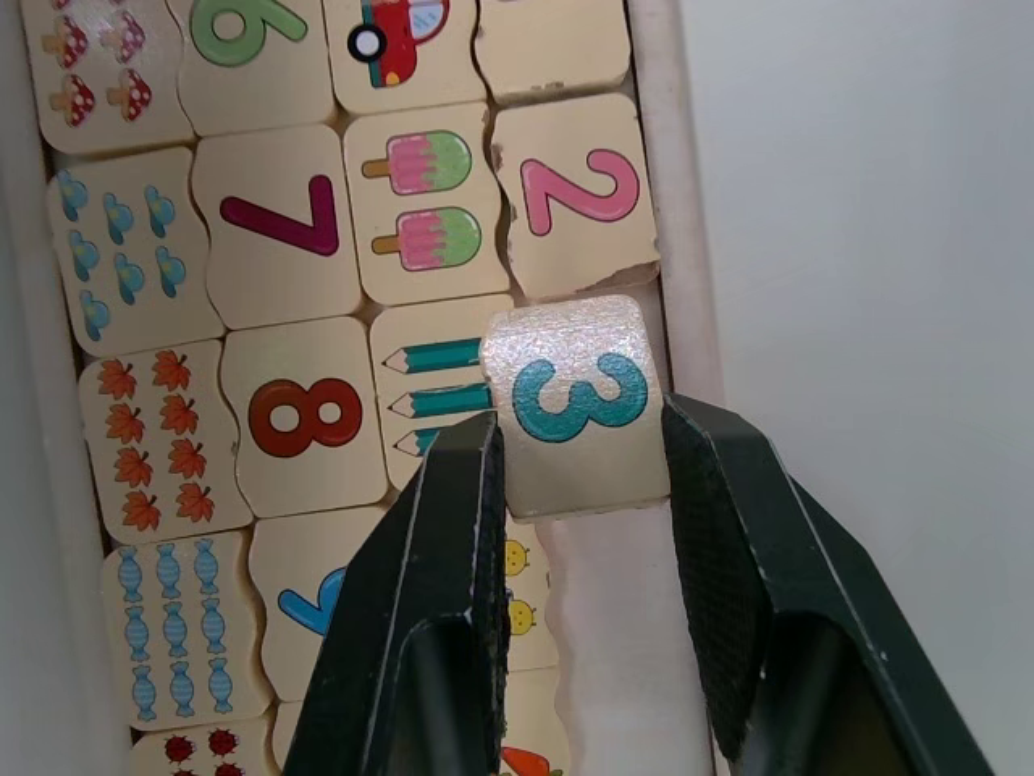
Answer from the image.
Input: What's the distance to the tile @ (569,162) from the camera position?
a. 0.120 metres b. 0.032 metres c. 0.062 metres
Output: a.
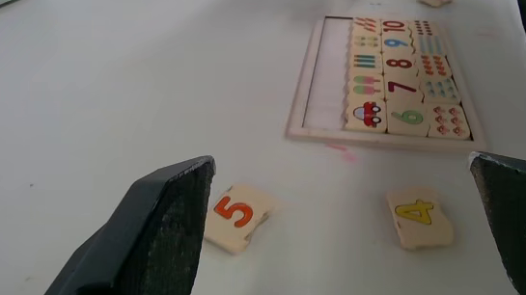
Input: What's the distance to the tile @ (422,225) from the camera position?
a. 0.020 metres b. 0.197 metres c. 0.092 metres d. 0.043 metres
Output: b.
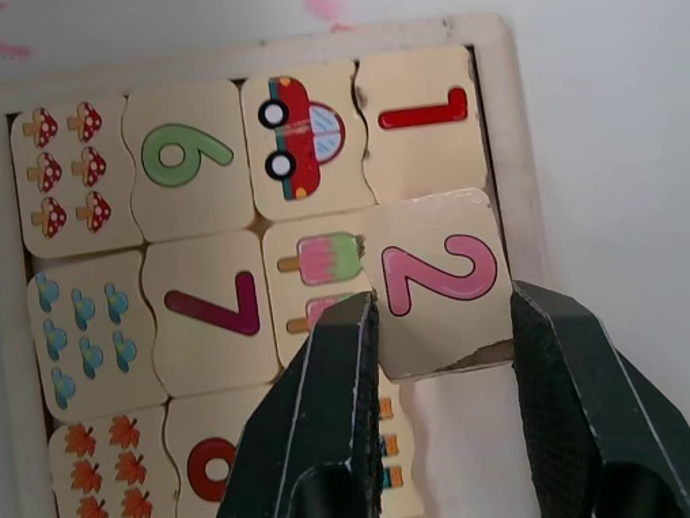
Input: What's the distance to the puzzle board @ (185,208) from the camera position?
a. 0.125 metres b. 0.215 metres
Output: a.
